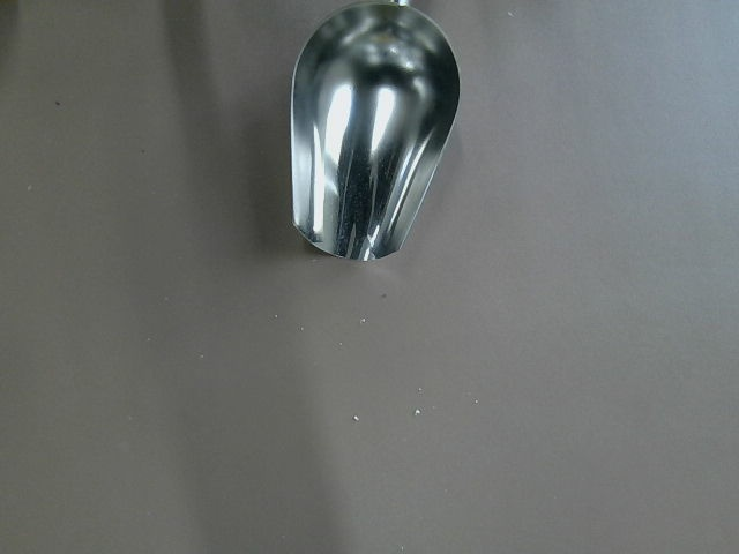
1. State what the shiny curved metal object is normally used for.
It is used for scooping up and transferring loose dry material such as grains, flour or ice.
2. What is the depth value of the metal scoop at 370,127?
I'd say 0.323 meters.
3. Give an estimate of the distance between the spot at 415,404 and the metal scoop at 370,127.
roughly 0.177 meters
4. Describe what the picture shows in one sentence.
A shiny metal scoop sits at the top of the view above a plain grey-brown surface dotted with a few small crumbs.
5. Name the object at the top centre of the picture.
A metal scoop
